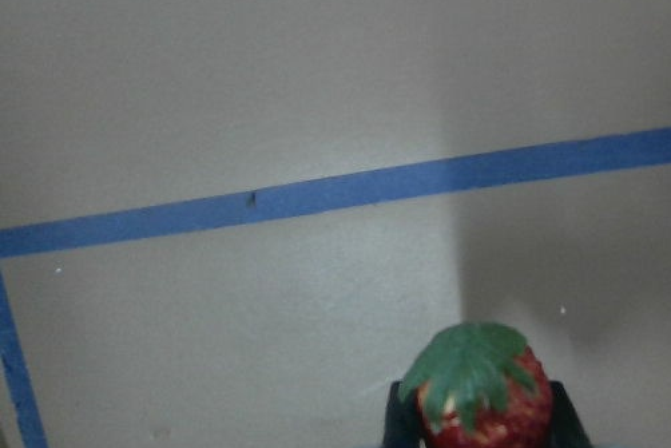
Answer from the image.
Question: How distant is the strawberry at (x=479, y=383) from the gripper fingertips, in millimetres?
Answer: 43 mm in a straight line.

